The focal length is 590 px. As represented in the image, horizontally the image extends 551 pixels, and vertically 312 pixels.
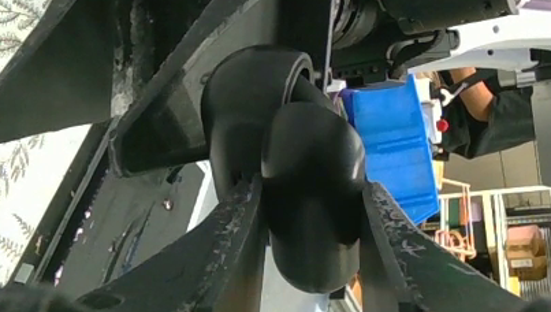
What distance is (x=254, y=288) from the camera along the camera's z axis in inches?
4.59

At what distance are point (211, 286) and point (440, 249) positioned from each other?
1.51 inches

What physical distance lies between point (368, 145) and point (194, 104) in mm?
827

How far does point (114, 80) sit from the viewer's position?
21.7cm

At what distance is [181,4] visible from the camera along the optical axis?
22.7cm

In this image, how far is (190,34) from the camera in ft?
0.544

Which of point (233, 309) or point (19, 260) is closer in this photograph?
point (233, 309)

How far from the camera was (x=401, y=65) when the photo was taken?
0.335 metres

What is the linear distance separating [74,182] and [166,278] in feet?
1.276

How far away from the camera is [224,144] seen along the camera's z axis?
0.466ft

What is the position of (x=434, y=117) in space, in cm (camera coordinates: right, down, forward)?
(30.8, -7.6, 111.8)

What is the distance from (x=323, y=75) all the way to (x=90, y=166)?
316 mm

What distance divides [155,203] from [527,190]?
402.4 centimetres

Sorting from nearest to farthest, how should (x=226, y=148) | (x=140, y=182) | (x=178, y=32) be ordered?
(x=226, y=148)
(x=178, y=32)
(x=140, y=182)

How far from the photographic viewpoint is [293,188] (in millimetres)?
126

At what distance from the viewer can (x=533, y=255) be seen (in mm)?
3965

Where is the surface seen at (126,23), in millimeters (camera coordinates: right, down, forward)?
(-54, -48, 217)

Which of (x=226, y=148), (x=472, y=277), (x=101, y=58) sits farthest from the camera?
(x=101, y=58)

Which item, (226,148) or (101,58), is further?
(101,58)

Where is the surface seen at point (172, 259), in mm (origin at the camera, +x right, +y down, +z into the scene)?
(-16, 16, 95)

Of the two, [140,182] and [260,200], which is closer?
[260,200]

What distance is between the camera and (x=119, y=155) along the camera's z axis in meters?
0.150
